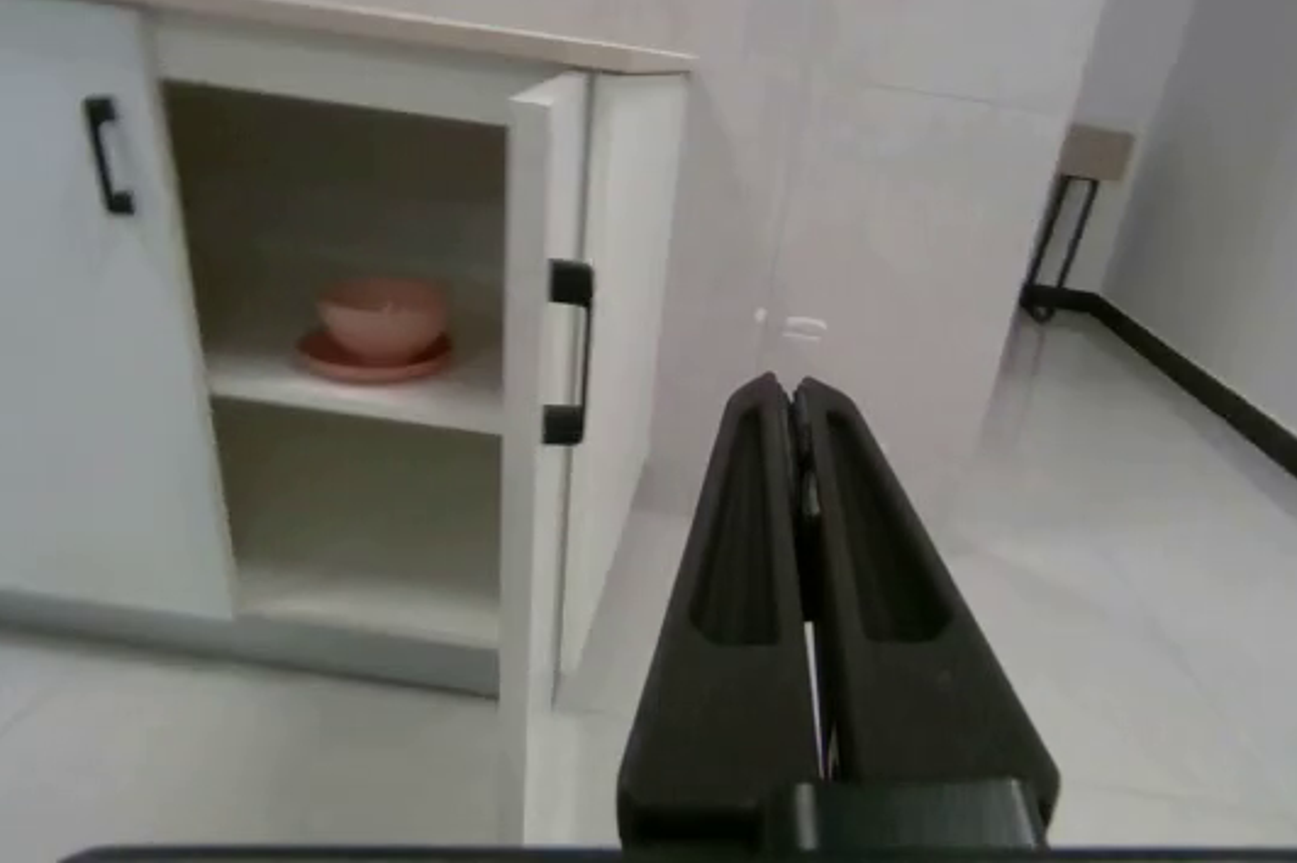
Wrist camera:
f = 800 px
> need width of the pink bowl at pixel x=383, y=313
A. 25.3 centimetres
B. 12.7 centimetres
B
